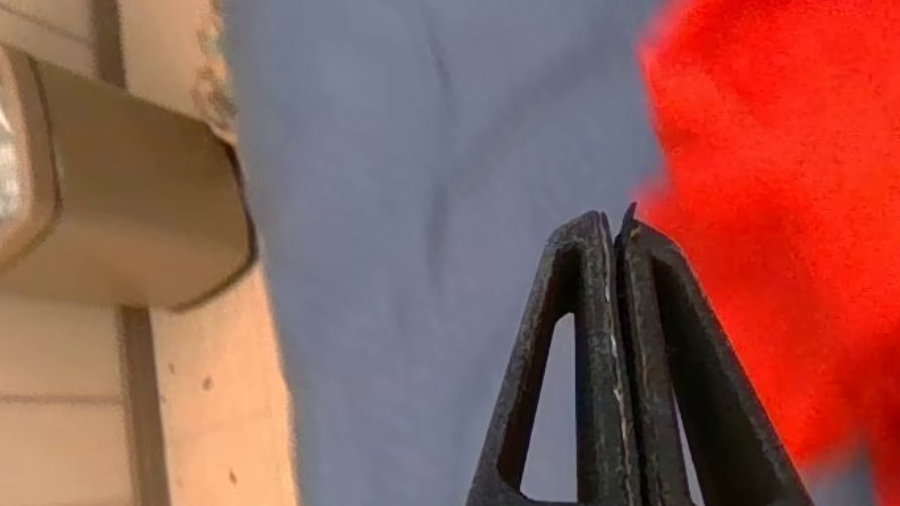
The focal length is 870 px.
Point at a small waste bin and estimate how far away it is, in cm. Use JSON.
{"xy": [127, 234], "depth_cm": 96.3}
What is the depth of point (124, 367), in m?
1.135
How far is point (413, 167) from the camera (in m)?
0.254
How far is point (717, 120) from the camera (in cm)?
18.5
